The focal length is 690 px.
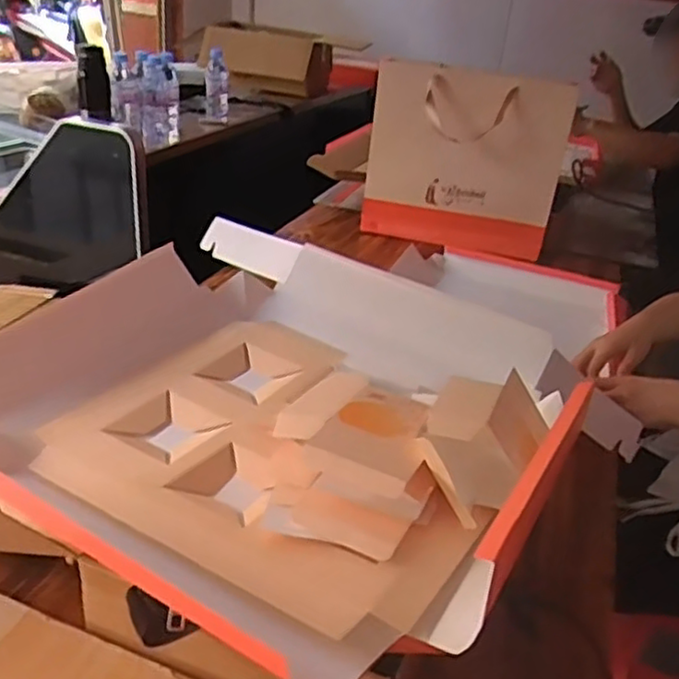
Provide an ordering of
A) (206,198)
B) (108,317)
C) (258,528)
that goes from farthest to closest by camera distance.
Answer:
(206,198) > (108,317) > (258,528)

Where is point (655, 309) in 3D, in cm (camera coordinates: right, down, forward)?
(58.1, -5.5, 127.3)

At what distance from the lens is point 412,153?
4.592 ft

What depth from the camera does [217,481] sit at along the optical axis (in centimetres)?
62.8

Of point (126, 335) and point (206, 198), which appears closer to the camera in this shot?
point (126, 335)

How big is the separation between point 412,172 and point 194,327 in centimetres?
74.1

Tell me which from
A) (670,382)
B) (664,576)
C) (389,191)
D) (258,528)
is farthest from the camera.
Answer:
(389,191)

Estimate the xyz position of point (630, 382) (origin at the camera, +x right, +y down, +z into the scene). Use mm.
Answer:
(373, 55, 887)

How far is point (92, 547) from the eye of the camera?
43.0cm

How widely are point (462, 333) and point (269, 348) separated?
234 mm

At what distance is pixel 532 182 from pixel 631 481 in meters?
0.621

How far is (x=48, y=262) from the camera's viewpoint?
207.5cm

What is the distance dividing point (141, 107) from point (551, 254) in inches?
43.36

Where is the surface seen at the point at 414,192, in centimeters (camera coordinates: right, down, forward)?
(16.0, -31.3, 147.3)

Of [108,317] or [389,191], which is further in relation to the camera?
[389,191]

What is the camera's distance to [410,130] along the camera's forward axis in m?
1.367

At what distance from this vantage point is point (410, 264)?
1.367 metres

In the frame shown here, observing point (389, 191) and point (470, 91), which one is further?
point (389, 191)

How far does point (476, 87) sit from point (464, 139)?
98 millimetres

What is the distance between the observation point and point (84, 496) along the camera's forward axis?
0.573m

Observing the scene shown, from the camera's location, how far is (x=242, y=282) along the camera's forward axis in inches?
34.73

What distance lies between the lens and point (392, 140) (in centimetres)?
140.5

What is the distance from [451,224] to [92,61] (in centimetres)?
91.4
